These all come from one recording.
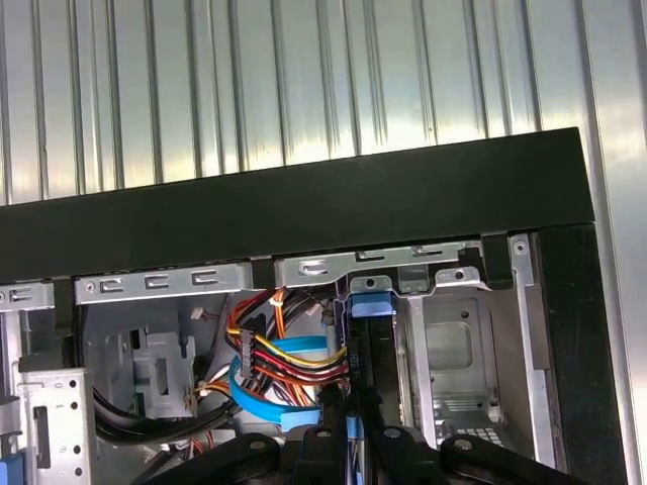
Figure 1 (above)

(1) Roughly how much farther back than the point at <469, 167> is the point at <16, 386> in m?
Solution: 0.040 m
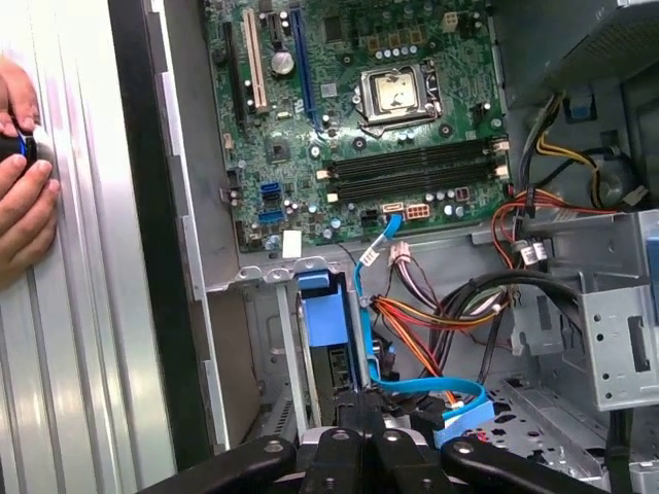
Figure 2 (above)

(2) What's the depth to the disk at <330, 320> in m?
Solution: 0.218 m
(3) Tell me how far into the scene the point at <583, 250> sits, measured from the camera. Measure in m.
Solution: 0.258 m
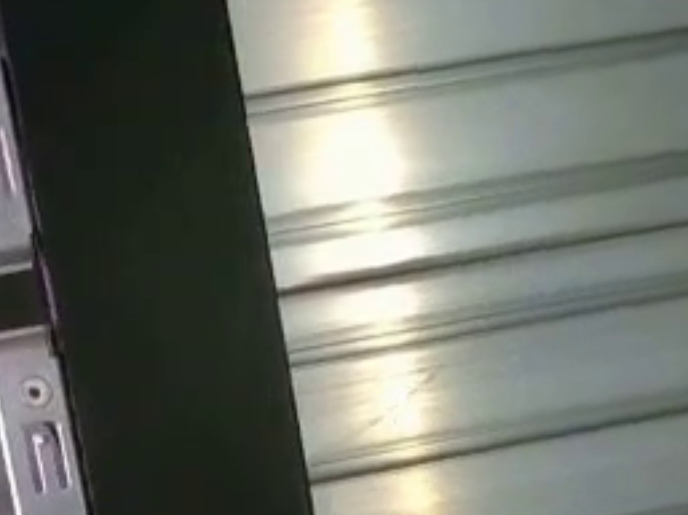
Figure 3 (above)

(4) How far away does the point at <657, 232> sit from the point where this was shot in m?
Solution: 0.378 m
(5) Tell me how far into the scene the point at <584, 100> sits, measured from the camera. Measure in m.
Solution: 0.373 m
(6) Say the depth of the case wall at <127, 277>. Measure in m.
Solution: 0.166 m
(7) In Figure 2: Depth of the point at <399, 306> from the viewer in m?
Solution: 0.304 m
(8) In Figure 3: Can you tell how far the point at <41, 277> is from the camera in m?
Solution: 0.168 m
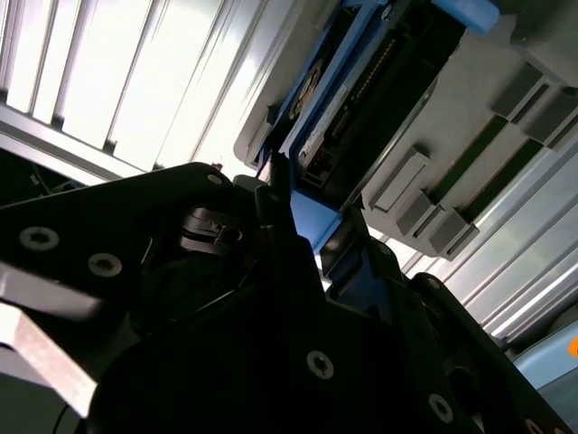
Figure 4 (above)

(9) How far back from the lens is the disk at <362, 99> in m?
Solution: 0.111 m
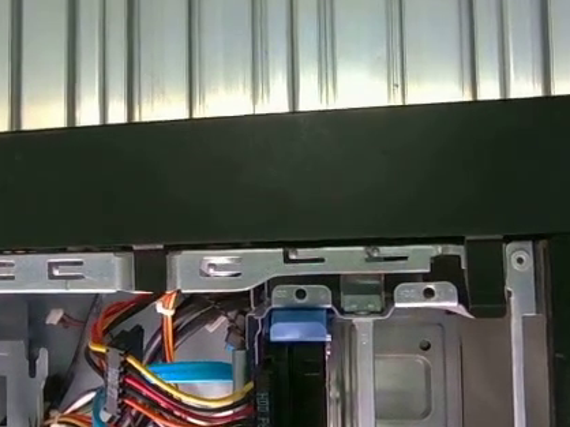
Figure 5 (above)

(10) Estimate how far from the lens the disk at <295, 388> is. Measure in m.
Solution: 0.161 m
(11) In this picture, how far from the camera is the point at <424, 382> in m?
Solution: 0.305 m
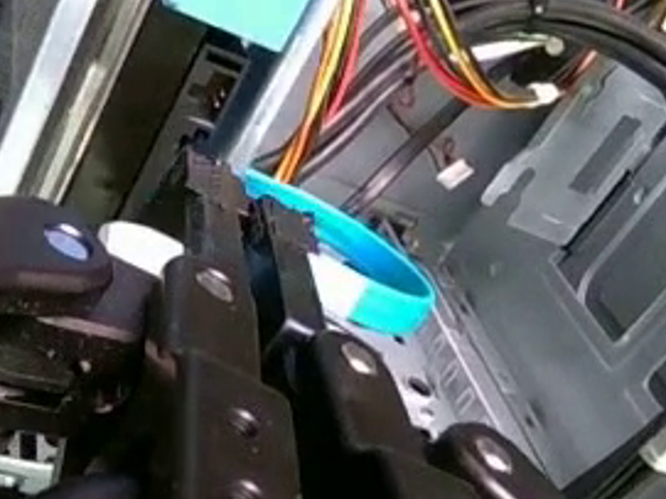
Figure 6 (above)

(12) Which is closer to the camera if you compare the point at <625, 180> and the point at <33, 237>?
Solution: the point at <33, 237>
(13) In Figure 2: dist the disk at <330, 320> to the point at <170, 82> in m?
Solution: 0.151 m
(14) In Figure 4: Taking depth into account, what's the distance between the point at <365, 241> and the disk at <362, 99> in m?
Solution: 0.045 m
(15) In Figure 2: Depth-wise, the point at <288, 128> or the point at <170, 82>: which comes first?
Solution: the point at <170, 82>
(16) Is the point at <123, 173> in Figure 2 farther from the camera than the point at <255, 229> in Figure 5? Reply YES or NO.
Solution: YES
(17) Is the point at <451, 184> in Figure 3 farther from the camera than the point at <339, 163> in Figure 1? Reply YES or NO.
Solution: YES
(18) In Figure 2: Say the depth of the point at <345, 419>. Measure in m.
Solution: 0.142 m
